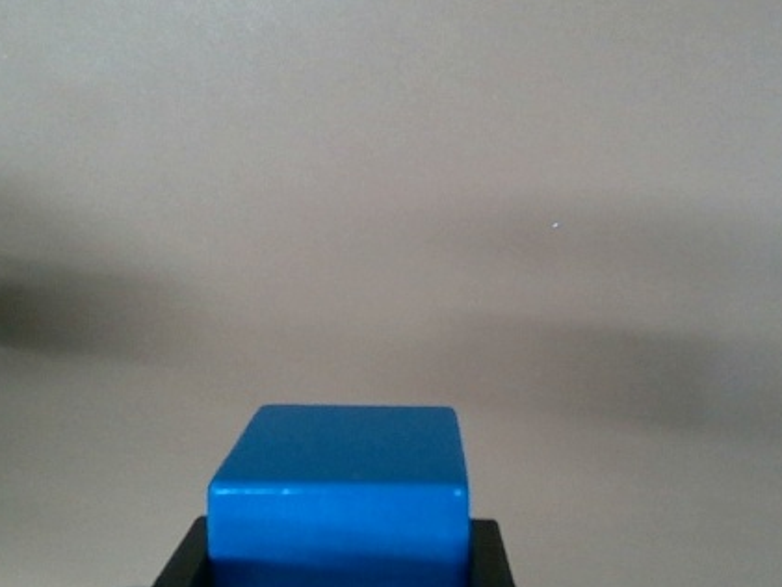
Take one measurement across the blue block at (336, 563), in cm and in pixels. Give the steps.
True size: about 4.8 cm
Endpoints: (210, 563), (469, 563)
Size in the image = 469 - 210 = 259 px
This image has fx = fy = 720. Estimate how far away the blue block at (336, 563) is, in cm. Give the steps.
Depth = focal length * true size / size in the image = 720 * 4.8 / 259 = 13.3 cm
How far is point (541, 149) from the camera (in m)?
0.403
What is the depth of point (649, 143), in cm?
39.7
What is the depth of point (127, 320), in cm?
45.6
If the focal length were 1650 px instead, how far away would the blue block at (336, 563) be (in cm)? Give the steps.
Depth = focal length * true size / size in the image = 1650 * 4.8 / 259 = 30.6 cm
